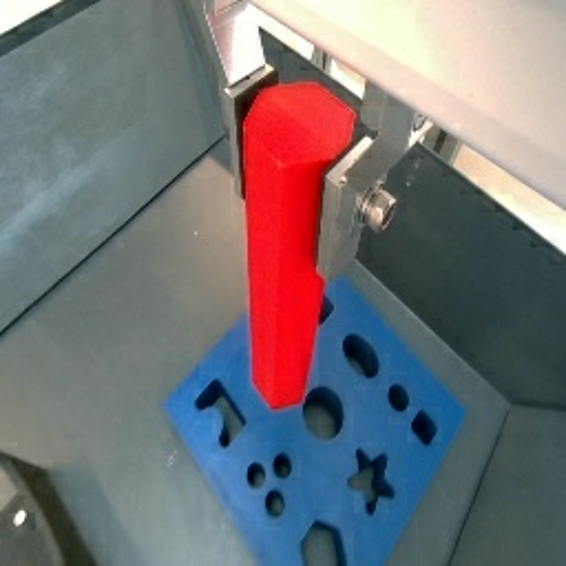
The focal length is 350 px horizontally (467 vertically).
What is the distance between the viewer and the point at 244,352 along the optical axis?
38.3 centimetres

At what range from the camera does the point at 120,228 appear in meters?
0.506

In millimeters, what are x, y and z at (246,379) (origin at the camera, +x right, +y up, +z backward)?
(-32, -78, -372)

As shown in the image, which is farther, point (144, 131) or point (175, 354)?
point (144, 131)

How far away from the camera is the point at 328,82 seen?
0.429 meters

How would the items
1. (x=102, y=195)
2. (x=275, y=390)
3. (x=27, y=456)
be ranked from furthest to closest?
1. (x=102, y=195)
2. (x=27, y=456)
3. (x=275, y=390)

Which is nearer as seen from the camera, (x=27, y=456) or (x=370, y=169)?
(x=370, y=169)

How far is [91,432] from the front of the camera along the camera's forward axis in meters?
0.394

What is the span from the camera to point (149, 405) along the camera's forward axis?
1.336 ft

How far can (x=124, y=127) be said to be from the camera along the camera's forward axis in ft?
1.640

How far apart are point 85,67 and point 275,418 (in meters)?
0.435

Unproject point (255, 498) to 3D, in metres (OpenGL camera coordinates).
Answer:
(-0.020, -0.154, -0.327)

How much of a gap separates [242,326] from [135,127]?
0.292 meters

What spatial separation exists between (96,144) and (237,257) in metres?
0.231

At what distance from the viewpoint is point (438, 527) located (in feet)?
1.195

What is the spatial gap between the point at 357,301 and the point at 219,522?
23.8 centimetres

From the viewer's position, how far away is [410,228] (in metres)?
0.425

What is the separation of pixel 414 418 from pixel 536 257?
0.173 metres

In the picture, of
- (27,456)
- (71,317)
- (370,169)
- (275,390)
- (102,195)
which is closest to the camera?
(370,169)

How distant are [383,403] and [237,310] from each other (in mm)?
202

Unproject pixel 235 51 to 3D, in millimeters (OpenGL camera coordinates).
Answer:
(-15, 62, -124)

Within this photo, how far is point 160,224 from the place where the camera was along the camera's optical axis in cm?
51.1

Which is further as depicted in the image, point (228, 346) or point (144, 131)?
point (144, 131)
